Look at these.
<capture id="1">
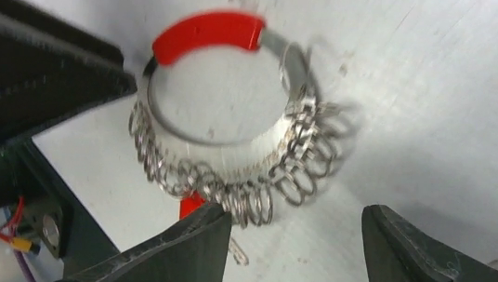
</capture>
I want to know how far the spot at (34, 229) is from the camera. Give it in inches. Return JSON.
{"estimate_in": 17.0}
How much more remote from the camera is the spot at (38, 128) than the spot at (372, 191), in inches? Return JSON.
{"estimate_in": 1.9}
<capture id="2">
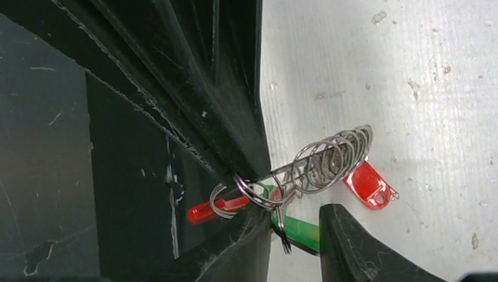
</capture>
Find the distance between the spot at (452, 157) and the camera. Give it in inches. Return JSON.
{"estimate_in": 10.5}
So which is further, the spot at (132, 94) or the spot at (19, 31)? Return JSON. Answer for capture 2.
{"estimate": "spot at (19, 31)"}
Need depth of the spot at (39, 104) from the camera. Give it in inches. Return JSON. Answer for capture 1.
{"estimate_in": 8.3}
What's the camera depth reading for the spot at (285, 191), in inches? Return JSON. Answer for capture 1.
{"estimate_in": 7.8}
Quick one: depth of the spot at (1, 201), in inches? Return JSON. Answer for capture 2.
{"estimate_in": 15.0}
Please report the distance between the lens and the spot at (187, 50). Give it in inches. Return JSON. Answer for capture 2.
{"estimate_in": 4.3}
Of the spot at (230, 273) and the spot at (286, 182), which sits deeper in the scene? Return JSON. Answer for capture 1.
{"estimate": "spot at (230, 273)"}
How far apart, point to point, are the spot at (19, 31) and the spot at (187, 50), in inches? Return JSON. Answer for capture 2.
{"estimate_in": 13.5}
